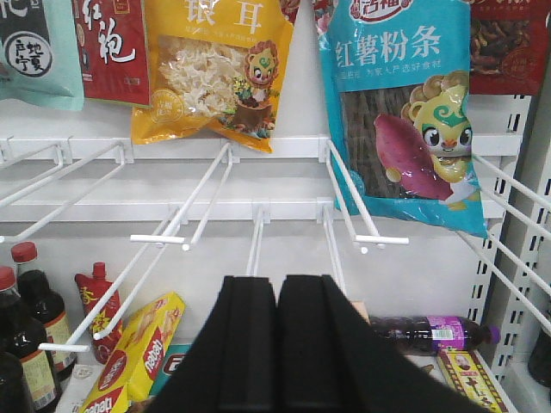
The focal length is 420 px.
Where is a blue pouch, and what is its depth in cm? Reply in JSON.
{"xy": [397, 58], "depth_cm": 46.7}
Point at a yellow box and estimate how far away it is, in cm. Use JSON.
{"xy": [126, 378], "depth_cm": 54.6}
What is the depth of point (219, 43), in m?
0.49
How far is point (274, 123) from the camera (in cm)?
56.7
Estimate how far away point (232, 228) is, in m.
0.67
